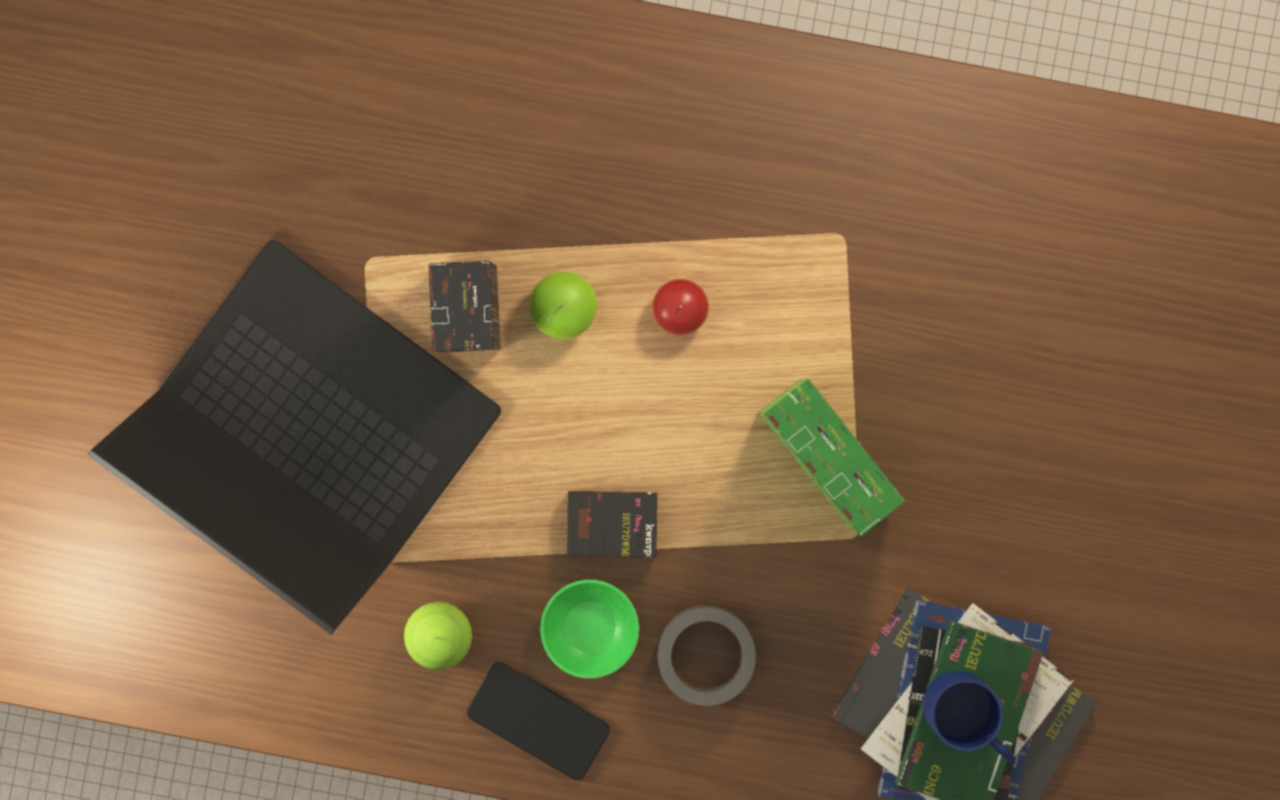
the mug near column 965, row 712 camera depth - 3.7 metres.
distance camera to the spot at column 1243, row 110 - 4.5 metres.
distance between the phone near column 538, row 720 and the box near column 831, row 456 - 0.5 metres.
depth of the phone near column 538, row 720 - 3.8 metres.
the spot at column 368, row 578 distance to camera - 3.7 metres.
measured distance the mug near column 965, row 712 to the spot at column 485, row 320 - 0.6 metres.
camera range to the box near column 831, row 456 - 3.6 metres.
